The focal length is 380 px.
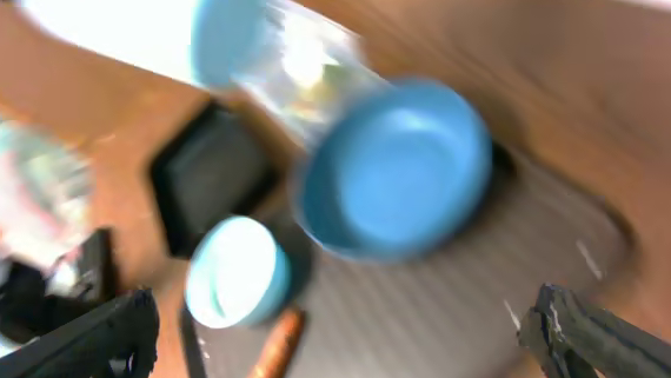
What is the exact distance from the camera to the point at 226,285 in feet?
1.572

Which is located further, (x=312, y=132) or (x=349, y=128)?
(x=312, y=132)

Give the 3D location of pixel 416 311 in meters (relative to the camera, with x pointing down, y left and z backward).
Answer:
(0.109, -0.072, -0.343)

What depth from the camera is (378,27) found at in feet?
1.911

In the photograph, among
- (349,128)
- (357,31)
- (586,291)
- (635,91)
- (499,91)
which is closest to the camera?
(586,291)

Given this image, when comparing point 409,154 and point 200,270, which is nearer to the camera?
point 409,154

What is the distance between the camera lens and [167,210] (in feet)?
2.032

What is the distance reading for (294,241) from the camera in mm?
457

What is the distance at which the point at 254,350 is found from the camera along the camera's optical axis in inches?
16.20

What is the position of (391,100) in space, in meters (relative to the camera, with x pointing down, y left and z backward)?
(-0.101, -0.064, -0.434)

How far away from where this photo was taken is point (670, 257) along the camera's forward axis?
0.267 meters

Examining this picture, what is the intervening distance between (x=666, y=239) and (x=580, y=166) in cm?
8.3

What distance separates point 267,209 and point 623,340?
465mm

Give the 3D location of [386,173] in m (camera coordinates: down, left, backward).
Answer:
(-0.017, -0.058, -0.431)

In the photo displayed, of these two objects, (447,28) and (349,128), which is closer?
(349,128)

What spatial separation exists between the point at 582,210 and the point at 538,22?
0.788ft

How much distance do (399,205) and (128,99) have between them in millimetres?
808

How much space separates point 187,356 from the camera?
45.6 cm

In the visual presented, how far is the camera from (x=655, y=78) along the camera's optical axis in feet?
1.086

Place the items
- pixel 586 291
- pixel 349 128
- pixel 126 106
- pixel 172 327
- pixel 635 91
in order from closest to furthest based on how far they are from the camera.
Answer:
pixel 586 291 → pixel 635 91 → pixel 349 128 → pixel 172 327 → pixel 126 106

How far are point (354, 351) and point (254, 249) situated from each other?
0.173m

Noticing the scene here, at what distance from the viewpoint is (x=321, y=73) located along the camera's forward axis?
1.824ft

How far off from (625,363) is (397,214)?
0.334 meters
